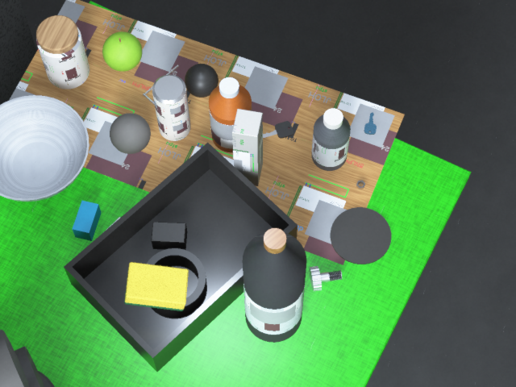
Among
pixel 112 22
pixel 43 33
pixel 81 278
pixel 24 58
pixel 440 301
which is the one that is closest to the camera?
pixel 81 278

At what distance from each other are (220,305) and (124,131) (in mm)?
325

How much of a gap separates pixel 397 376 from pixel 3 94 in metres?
1.012

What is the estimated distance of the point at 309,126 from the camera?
194.5 centimetres

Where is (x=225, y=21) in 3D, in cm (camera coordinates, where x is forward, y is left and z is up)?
(287.5, 8.0, 42.4)

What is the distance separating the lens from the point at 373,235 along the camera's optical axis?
1.857 m

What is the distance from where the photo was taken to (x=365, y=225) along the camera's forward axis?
1.865 m

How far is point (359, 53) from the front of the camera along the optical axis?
9.298ft

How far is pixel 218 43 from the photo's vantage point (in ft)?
9.344

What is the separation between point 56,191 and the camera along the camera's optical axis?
1.828 m

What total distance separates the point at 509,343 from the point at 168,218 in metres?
0.993

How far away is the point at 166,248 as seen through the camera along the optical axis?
1846 millimetres

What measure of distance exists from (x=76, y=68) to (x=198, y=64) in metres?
0.202

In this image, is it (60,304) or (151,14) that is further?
(151,14)

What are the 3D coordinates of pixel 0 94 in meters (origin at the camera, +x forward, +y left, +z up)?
(2.316, 0.511, 0.196)

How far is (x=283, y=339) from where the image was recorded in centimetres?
178.6

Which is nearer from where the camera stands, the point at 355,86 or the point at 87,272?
the point at 87,272

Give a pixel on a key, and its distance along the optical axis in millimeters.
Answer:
(370, 126), 1941 millimeters
